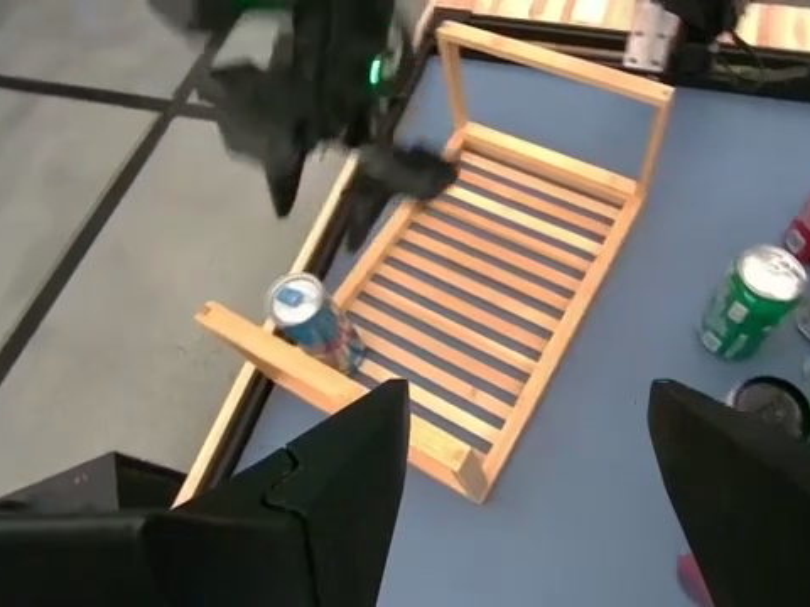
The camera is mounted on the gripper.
Operator: Do you know how wide the green can located at (756, 295) is?
[A] 0.030m
[B] 0.057m
[C] 0.008m
[D] 0.015m
Robot: [B] 0.057m
Operator: Let me check the distance from the green can located at (756, 295) to the canned beverage located at (307, 314).
[A] 0.262m
[B] 0.555m
[C] 0.381m
Robot: [C] 0.381m
